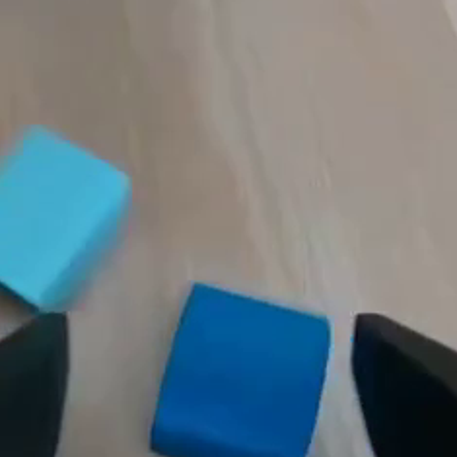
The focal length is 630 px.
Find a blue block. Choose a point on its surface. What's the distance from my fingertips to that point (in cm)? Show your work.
Where the fingertips would meet: at (211, 335), depth ≈ 10.9 cm
Blue block: at (244, 384), depth ≈ 12.7 cm
Forward = object depth − fingertip depth = 12.7 − 10.9 = 1.8 cm
Right of the fingertips ≈ 0.8 cm
Down from the fingertips ≈ 1.3 cm
Distance = √(forward² + right² + down²) = √(1.8² + 0.8² + 1.3²) = 2.4 cm
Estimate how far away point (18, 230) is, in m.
0.142
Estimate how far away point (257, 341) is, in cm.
13.1
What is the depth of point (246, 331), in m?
0.132
